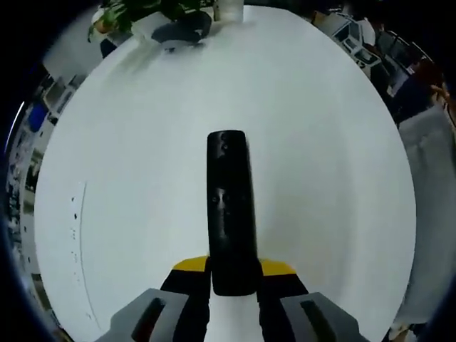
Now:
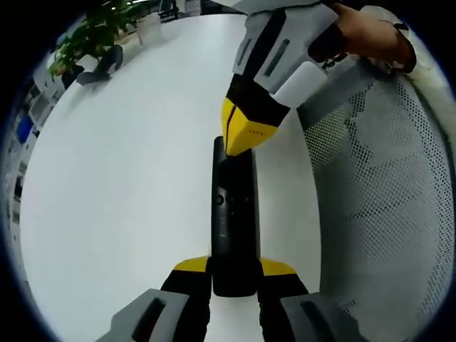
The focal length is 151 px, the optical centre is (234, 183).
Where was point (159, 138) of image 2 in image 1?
[352, 136]
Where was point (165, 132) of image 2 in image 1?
[353, 131]
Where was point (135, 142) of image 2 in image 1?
[332, 132]
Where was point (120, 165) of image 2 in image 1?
[327, 154]
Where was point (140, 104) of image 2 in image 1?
[304, 88]
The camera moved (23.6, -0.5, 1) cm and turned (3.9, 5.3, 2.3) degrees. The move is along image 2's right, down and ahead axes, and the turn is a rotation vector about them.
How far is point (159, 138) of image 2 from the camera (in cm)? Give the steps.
In image 1: (352, 136)
Lens distortion: too large to triangulate
Depth by eye ≈ 16.2 cm
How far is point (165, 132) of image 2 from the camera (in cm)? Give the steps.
In image 1: (353, 131)
Lens distortion: too large to triangulate
Depth by eye ≈ 16.5 cm
